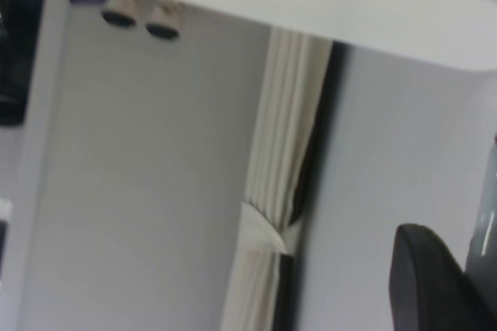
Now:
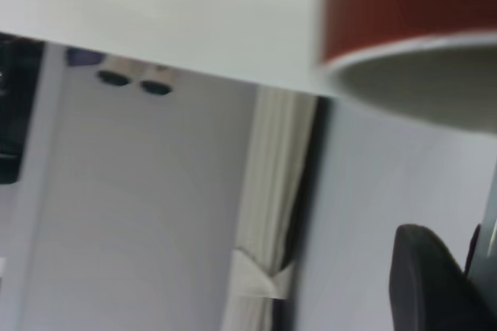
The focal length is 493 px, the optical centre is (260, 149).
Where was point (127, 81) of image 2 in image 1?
[132, 22]
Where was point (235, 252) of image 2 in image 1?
[243, 206]
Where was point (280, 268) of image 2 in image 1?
[289, 223]
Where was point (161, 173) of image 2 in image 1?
[168, 122]
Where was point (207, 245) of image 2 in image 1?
[214, 198]
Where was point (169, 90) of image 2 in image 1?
[176, 34]
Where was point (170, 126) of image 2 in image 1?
[178, 74]
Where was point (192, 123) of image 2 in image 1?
[201, 71]
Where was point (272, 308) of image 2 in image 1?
[280, 264]
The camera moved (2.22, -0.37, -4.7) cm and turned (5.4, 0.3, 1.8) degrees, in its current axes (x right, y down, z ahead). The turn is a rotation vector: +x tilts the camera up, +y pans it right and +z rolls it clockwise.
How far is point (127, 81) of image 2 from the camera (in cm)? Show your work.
Same point in image 1: (132, 22)
Lens distortion: small
Without the rotation = (132, 22) rotated by (-5.4, -0.3, -1.8) degrees = (129, 74)
Disparity in y = 74 - 81 = -7 px, too small to triangulate
Depth ≈ 148.2 cm
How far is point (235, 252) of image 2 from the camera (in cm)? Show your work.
Same point in image 1: (243, 206)
Lens distortion: small
Without the rotation = (243, 206) rotated by (-5.4, -0.3, -1.8) degrees = (243, 254)
Disparity in x = 243 - 235 = 8 px, too small to triangulate
Depth ≈ 130.4 cm
